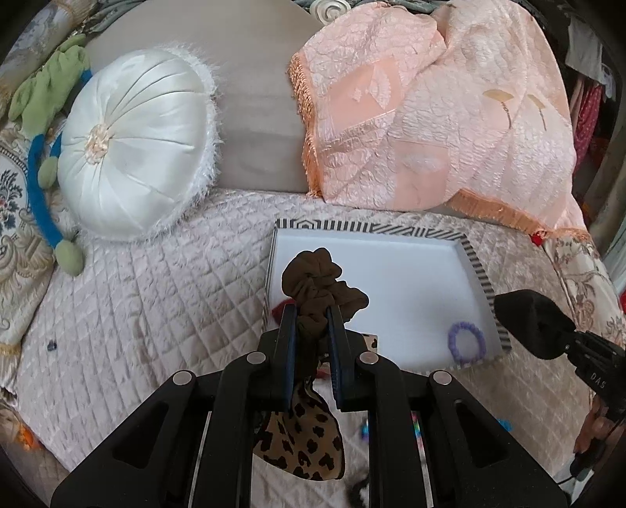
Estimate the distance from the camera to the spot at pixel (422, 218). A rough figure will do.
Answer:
45 cm
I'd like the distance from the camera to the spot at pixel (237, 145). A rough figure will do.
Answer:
43 cm
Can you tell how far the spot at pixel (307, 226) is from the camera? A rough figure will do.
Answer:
36 cm
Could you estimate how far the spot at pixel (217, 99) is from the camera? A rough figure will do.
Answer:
33 cm
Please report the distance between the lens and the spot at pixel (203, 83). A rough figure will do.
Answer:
30 cm
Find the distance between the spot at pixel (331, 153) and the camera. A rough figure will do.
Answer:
39 cm
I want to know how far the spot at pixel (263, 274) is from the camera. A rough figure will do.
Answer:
33 cm
